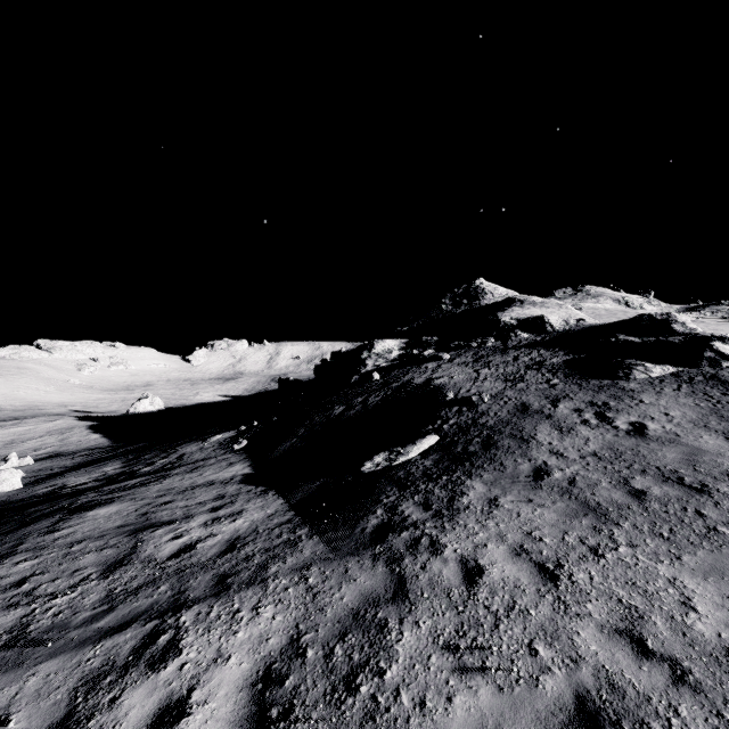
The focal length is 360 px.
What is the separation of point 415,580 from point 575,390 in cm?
1256

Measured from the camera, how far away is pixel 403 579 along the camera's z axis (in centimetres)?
555

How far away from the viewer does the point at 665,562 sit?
5309mm

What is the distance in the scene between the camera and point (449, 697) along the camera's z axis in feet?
12.1

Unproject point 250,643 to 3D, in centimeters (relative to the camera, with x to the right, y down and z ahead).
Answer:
(-148, 360, 471)

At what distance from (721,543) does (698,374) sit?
12.5 meters

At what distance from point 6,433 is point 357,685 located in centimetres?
5779

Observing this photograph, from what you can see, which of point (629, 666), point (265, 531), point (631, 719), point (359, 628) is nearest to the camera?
point (631, 719)

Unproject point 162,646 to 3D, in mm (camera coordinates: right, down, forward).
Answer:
(-2630, 3668, 4742)

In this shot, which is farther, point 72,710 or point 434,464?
point 434,464

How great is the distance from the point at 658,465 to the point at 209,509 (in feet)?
36.8

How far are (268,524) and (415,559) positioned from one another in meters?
4.10

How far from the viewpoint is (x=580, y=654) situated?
400 centimetres

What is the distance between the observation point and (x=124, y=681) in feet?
14.1

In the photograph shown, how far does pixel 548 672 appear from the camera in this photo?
12.6 feet

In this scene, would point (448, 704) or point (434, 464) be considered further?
point (434, 464)

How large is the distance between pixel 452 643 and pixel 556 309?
3403 centimetres

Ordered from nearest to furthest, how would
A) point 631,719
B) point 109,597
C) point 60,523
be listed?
point 631,719 → point 109,597 → point 60,523

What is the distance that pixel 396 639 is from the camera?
4453mm

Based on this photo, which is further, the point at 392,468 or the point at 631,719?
the point at 392,468

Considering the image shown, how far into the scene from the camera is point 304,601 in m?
5.34

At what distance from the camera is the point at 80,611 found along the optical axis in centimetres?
581

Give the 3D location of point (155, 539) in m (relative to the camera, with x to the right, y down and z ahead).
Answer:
(-4.69, 3.92, 8.17)
